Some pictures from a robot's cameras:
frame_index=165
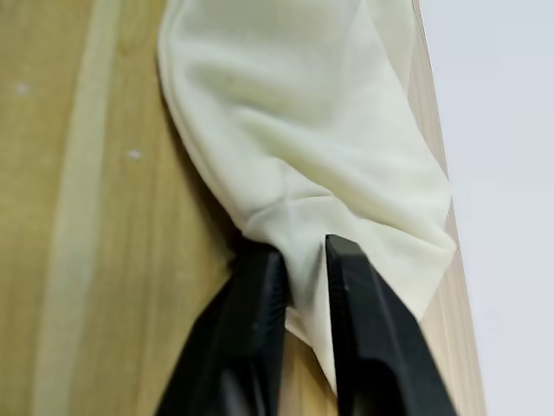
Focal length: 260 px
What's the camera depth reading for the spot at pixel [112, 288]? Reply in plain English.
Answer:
The depth is 7.3 cm.
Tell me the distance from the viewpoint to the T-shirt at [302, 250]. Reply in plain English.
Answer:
8.6 cm.
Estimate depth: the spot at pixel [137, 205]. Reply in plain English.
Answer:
7.9 cm.
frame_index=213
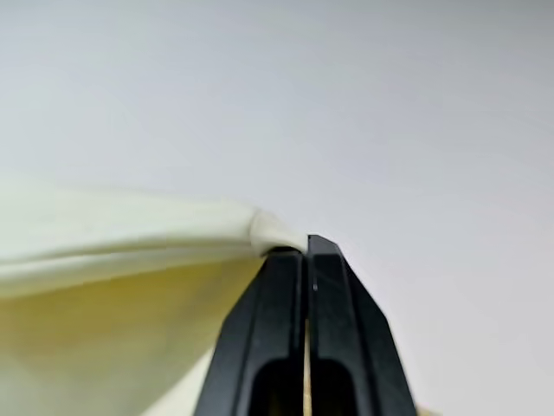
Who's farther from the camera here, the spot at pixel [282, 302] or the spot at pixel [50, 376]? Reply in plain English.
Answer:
The spot at pixel [50, 376] is more distant.
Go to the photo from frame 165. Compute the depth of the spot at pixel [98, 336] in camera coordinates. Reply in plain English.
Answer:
Depth: 7.0 cm.
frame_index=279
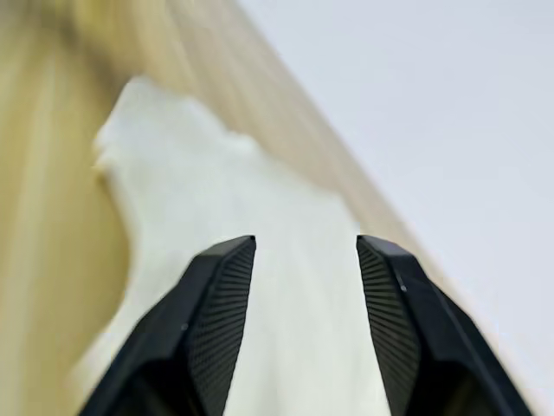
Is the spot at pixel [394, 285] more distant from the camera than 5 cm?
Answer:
Yes.
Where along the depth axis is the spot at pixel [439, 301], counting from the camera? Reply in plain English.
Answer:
That's 6.0 cm.
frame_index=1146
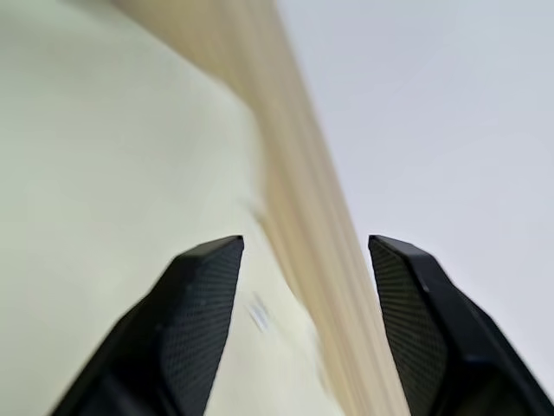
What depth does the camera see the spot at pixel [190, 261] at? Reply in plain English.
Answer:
It's about 7.1 cm away.
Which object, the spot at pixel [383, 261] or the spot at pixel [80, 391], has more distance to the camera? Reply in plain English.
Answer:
The spot at pixel [383, 261].
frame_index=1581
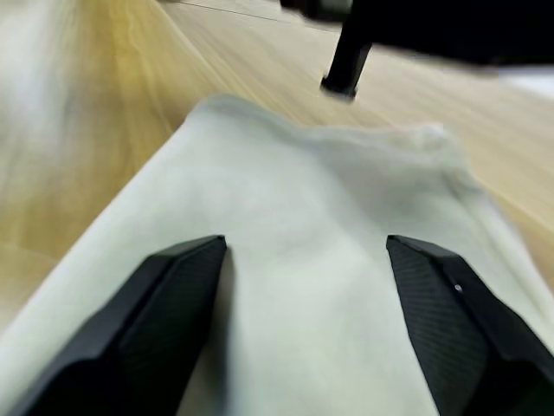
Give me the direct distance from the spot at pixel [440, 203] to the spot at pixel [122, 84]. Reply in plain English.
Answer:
Somewhere around 24.0 cm.
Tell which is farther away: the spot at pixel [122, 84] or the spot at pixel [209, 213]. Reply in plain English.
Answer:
I'd go with the spot at pixel [122, 84].
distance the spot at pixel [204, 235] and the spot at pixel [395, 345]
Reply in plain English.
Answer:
Roughly 7.8 cm.
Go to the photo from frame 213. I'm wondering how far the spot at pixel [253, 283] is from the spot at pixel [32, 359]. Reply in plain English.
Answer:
approx 13.5 cm
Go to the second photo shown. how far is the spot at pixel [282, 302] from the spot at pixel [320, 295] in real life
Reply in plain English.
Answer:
I get 1.0 cm.
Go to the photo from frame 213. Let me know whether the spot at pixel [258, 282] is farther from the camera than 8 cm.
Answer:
No.
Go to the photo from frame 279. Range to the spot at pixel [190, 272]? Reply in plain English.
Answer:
Approximately 6.9 cm.
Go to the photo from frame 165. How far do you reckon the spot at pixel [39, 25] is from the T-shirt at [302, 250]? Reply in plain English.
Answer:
Around 10.0 cm.
